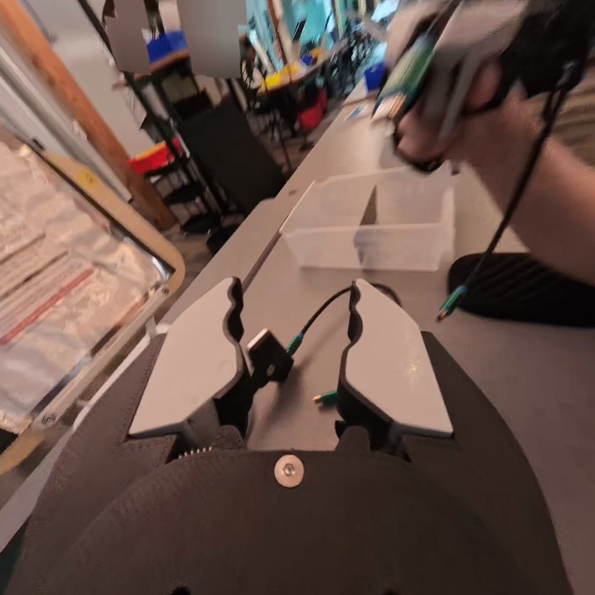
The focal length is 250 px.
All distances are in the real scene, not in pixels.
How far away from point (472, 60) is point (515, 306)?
1.025 feet

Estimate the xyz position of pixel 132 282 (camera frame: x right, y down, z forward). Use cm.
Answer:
(-23.6, -2.1, 35.6)

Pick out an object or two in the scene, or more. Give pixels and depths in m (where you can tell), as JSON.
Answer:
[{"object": "loose green plug", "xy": [326, 396], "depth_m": 0.318}, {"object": "grey table", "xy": [533, 397], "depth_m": 0.272}, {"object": "green collar", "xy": [294, 342], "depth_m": 0.371}, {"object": "black mat", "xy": [515, 289], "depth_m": 0.344}, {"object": "small black switch", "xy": [270, 357], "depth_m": 0.329}, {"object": "clear plastic divided bin", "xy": [370, 225]}]

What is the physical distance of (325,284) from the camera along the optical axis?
49.1 cm

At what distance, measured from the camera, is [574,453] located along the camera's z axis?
23.4 centimetres

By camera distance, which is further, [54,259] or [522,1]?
[54,259]

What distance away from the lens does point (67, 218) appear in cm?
31.7

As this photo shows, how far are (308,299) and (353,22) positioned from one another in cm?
631.1

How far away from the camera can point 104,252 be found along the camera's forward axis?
1.116ft

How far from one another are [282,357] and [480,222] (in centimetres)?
46.0

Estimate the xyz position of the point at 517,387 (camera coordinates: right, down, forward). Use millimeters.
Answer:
(249, 101, 282)

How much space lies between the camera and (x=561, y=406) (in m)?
0.260

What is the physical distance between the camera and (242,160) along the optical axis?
1033mm

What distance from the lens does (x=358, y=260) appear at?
47.5cm

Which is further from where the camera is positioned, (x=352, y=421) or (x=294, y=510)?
(x=352, y=421)

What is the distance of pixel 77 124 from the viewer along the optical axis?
2166 mm

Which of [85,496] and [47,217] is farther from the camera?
[47,217]

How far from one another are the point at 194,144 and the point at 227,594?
1.044m
